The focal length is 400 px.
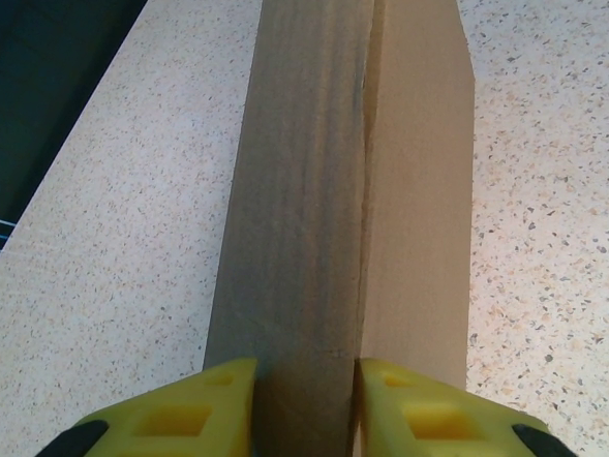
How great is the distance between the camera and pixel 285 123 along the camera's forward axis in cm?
11.1

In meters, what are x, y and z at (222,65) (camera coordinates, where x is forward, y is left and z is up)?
(0.379, 0.077, 0.153)

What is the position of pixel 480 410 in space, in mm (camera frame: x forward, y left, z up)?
(66, -29, -30)

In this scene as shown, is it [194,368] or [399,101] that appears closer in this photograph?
[399,101]

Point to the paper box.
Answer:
(303,192)

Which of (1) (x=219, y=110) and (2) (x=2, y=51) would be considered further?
(2) (x=2, y=51)

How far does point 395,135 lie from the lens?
0.371 feet

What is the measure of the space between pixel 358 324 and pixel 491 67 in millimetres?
240

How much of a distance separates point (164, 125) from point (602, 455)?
0.402 meters

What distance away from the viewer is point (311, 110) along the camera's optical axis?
106mm

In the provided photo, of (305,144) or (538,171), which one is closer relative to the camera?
(305,144)

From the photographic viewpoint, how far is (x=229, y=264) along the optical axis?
10.9 centimetres

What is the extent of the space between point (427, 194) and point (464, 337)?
10.8cm

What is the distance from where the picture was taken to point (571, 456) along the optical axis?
0.055 metres

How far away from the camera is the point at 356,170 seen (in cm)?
9.5

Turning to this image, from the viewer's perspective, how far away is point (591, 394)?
0.633 feet

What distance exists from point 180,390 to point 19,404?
425 millimetres

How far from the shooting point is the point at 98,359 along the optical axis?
13.82 inches
